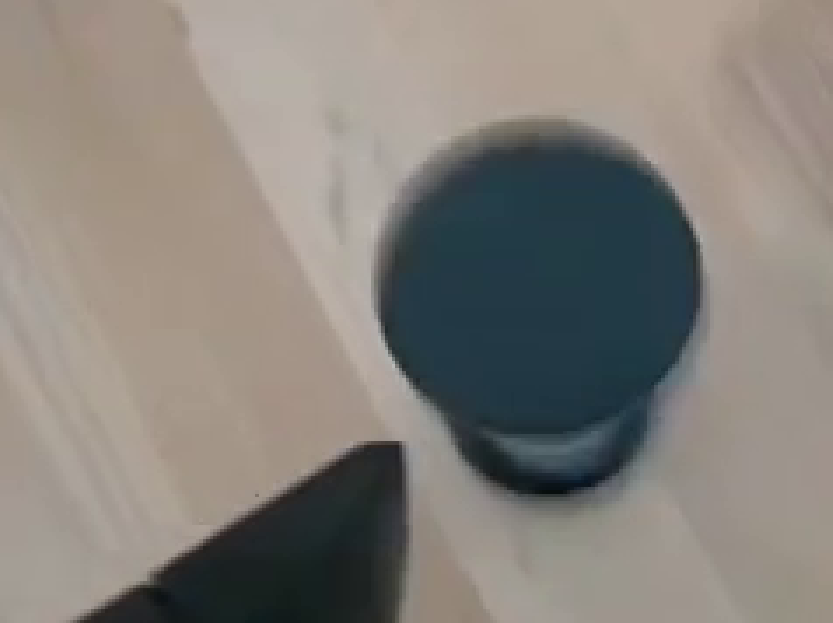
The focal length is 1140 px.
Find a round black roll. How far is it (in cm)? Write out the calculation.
Position in the image: (544, 253)
Edge pixels: (390, 229), (671, 370)
Span in pixels = √((671 - 390)² + (370 - 229)²) = 314 px
Real span ≈ 4.5 cm
Depth = focal length × real span / span in pixels = 1140 × 4.5 / 314 = 16.3 cm
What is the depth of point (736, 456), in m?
0.250
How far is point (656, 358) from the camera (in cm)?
15.7
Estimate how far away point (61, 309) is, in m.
0.263
